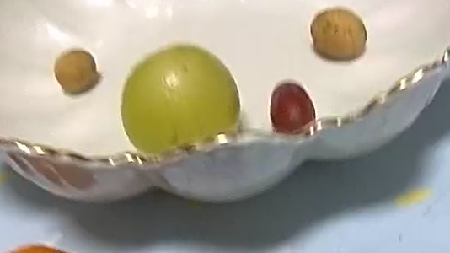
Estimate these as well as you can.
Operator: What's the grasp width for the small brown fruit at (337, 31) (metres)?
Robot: 0.027 metres.
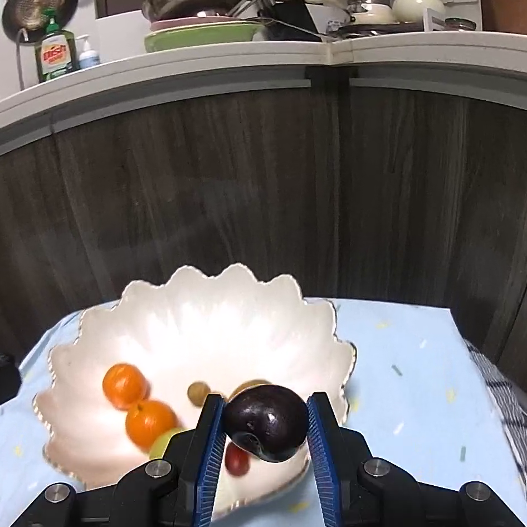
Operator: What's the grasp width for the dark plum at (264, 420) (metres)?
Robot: 0.028 metres.
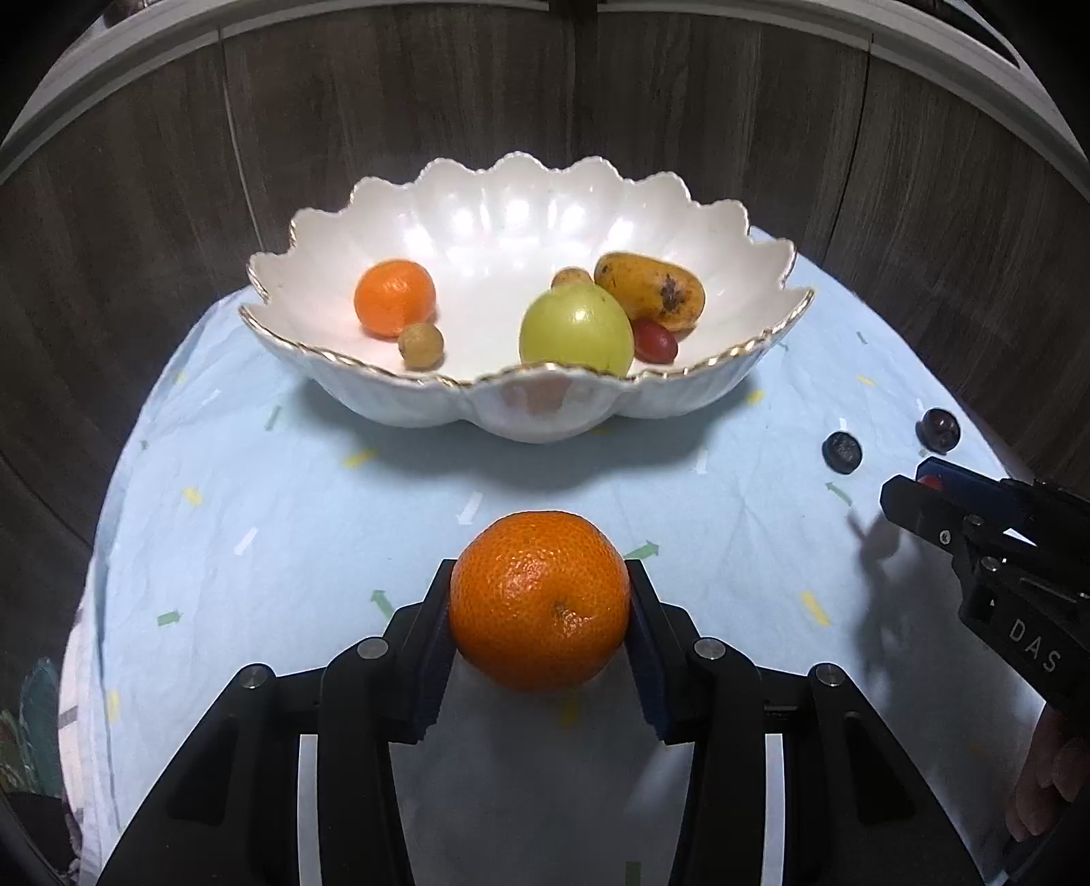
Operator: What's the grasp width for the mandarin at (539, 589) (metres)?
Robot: 0.042 metres.
